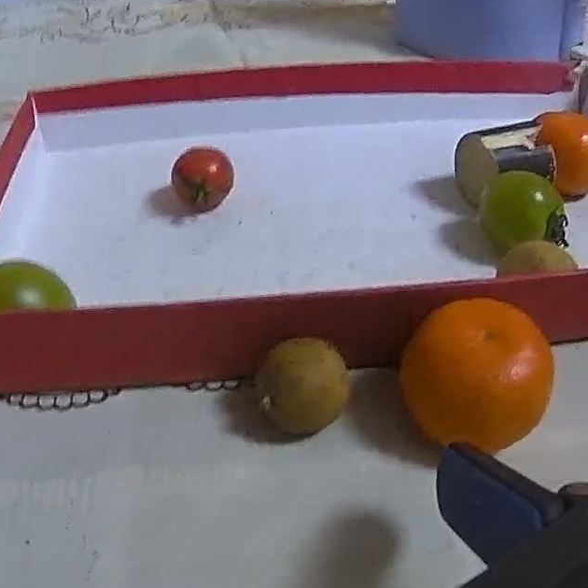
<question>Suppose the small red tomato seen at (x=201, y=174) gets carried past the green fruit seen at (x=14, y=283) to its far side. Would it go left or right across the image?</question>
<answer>Left.</answer>
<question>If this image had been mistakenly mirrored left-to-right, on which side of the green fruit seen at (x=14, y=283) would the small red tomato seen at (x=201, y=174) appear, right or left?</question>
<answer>Left.</answer>
